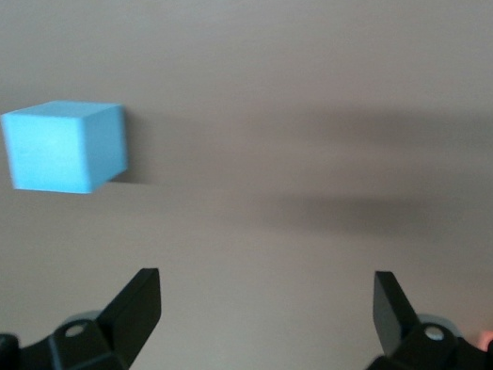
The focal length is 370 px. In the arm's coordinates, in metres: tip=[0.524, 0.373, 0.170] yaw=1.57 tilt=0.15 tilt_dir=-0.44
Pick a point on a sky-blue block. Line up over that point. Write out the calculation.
Sky-blue block: at (67, 146)
Spot straight below the gripper: (291, 166)
Offset right in the image: about -0.166 m
Offset up in the image: about 0.032 m
Image right, in the arm's axes = (cos(yaw), sin(yaw)) = (cos(1.57), sin(1.57)) = (0.001, 1.000)
Image up, in the arm's axes = (-sin(yaw), cos(yaw)) = (-1.000, 0.001)
Move = offset right * image right + offset up * image up = -0.166 * (0.001, 1.000) + 0.032 * (-1.000, 0.001) = (-0.032, -0.166) m
Goal = tip + move = (0.524, 0.373) + (-0.032, -0.166) = (0.492, 0.207) m
Distance to move = sqrt((-0.032)^2 + (-0.166)^2) = 0.169 m
Lined up already (within 0.02 m)? 0.169 >= 0.02, so no
